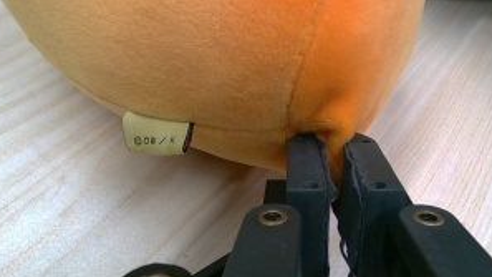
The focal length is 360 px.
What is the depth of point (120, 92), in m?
0.08
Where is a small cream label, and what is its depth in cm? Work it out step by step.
Position in the image: (154, 136)
Edge pixels: (123, 130), (188, 142)
Size in the image = √((188 - 123)² + (142 - 130)²) = 66 px
Physical size ≈ 1.6 cm
Distance from the camera = focal length × physical size / size in the image = 360 × 1.6 / 66 = 8.7 cm
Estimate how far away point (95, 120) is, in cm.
13.3
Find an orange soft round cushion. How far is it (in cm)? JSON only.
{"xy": [247, 40], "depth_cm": 8.6}
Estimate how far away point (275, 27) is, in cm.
8.6
